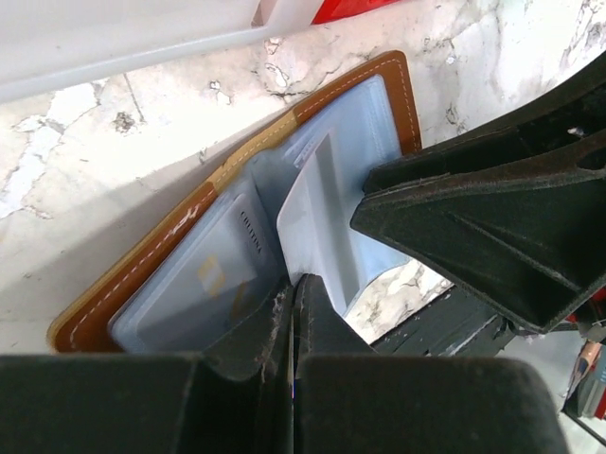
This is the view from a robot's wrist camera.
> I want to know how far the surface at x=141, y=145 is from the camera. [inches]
It's 4.7 in away.
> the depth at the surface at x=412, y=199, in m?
Around 0.142 m.
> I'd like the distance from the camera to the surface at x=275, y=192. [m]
Roughly 0.148 m.
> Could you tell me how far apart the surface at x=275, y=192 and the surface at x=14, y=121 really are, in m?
0.077 m
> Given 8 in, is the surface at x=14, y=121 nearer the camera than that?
yes
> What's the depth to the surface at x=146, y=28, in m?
Roughly 0.077 m.
